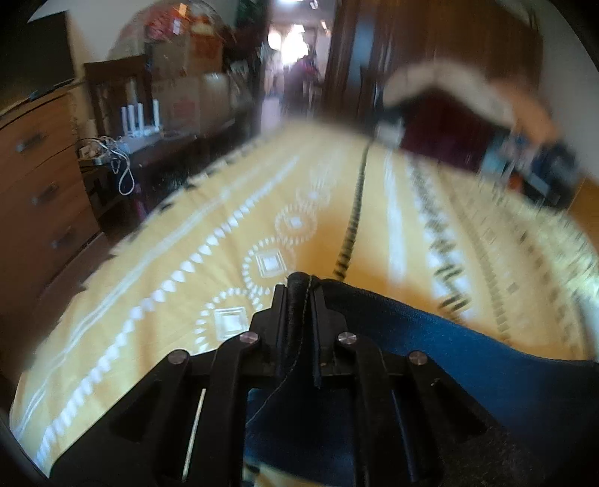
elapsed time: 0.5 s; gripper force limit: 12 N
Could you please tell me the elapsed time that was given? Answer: The elapsed time given is 0.5 s.
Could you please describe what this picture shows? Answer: A dark two-fingered gripper is at a piece of dark blue fabric on a yellow patterned bedspread, in a room with wooden furniture, stacked boxes and a doorway in the background.
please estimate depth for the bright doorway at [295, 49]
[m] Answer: 1.772 metres.
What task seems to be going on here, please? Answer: The gripper seems to be handling or folding a piece of dark blue clothing on a bed.
